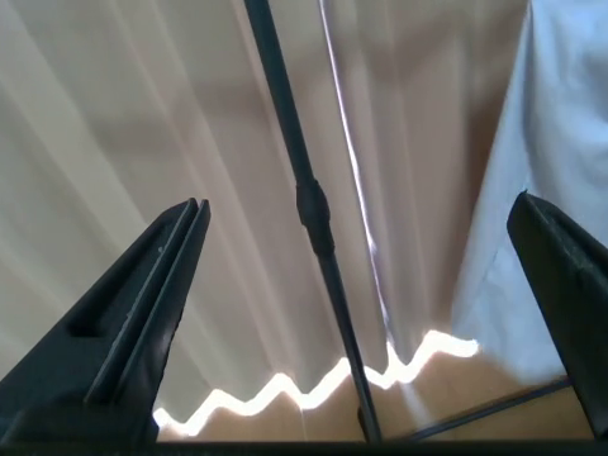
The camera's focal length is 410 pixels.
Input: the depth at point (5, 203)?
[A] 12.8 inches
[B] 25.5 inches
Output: B
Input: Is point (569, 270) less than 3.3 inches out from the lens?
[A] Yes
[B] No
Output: B
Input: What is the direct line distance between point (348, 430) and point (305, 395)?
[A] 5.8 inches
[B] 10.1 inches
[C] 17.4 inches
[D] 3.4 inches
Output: A
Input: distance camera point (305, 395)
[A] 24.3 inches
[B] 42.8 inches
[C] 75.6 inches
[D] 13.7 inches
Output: B
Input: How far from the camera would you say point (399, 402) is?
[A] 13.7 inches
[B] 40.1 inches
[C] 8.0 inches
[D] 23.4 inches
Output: B
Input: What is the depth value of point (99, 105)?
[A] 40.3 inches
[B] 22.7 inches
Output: B
